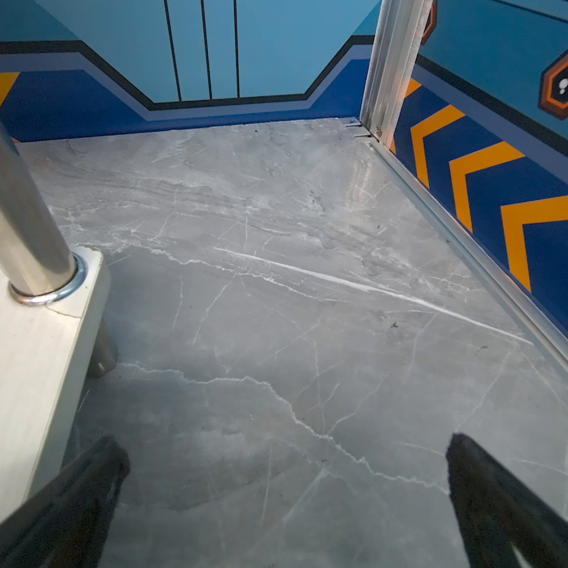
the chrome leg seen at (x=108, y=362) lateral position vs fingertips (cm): left 9.7
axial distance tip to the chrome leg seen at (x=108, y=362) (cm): 8.3
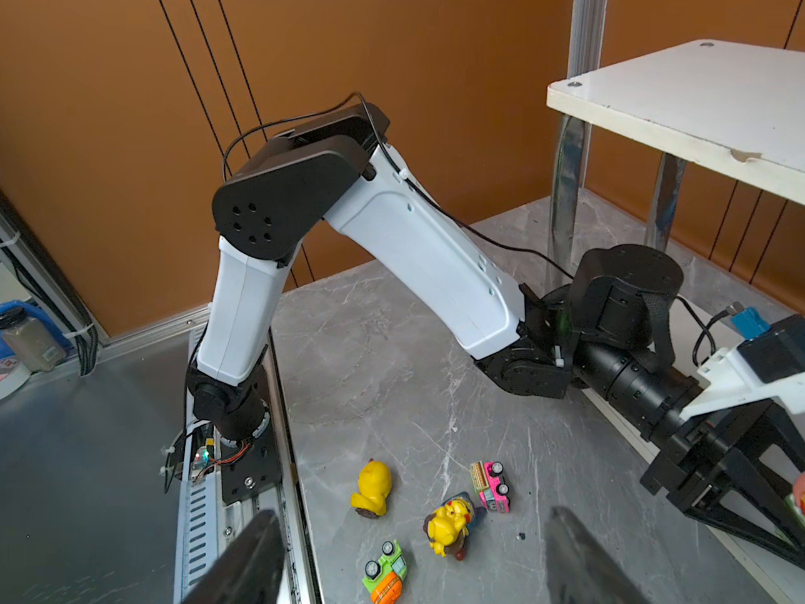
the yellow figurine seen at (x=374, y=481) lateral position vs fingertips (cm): left 3.8
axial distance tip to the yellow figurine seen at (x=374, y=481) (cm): 26.4
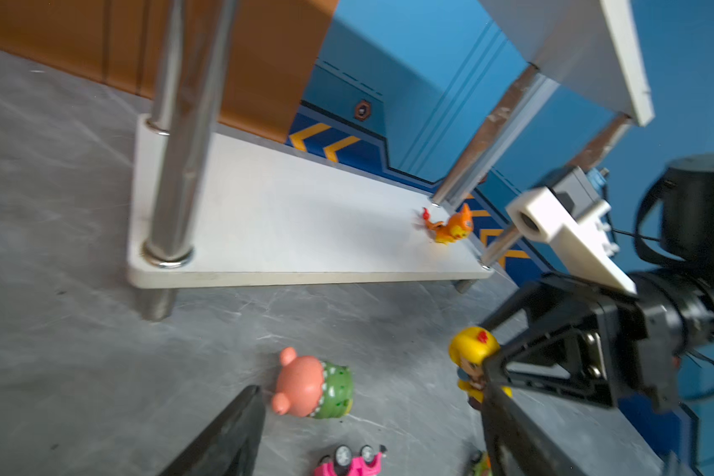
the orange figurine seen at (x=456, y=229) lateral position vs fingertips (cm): right 13.2
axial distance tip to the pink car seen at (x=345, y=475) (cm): 4.7
